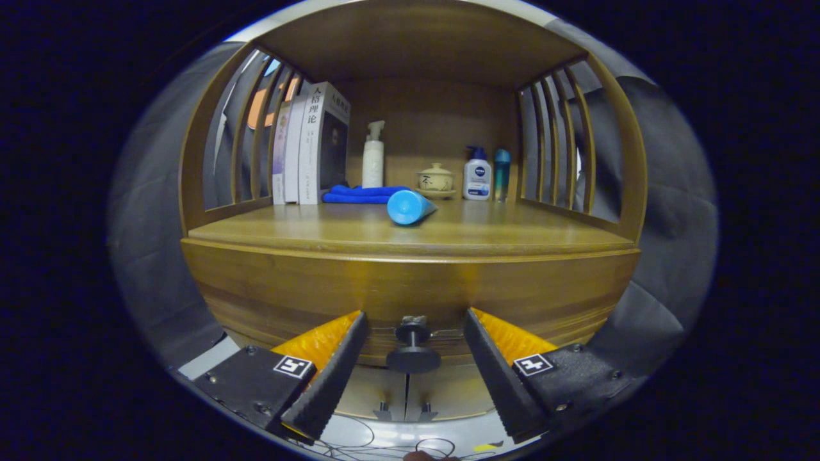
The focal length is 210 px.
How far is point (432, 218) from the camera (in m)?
0.217
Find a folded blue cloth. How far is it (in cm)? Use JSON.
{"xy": [362, 193], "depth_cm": 33.1}
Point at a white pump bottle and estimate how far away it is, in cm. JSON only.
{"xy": [373, 156], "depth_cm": 39.7}
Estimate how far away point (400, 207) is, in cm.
17.1
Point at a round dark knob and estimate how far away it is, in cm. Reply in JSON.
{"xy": [413, 349], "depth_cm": 10.3}
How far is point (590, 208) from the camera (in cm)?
22.4
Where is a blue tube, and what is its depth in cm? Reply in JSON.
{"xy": [410, 207], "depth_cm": 17.1}
